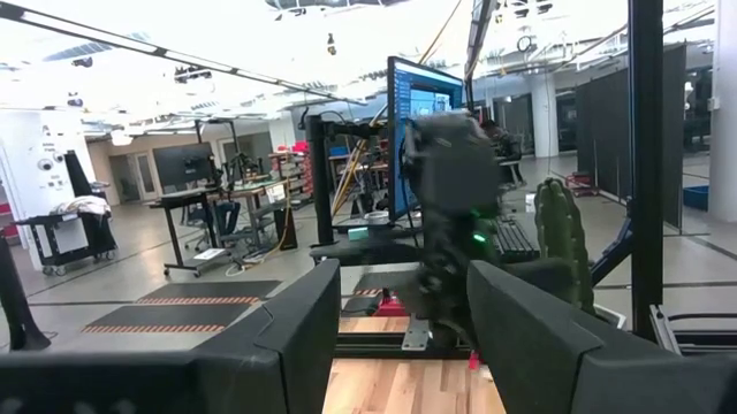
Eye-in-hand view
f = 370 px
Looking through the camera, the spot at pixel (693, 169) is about 4.2 m away.
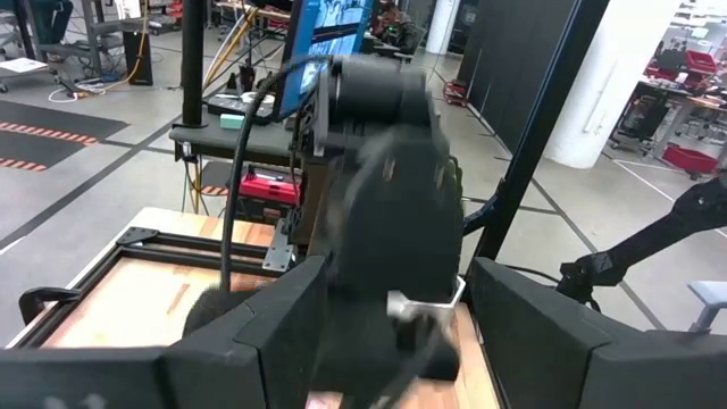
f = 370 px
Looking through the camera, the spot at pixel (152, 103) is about 3.6 m away.
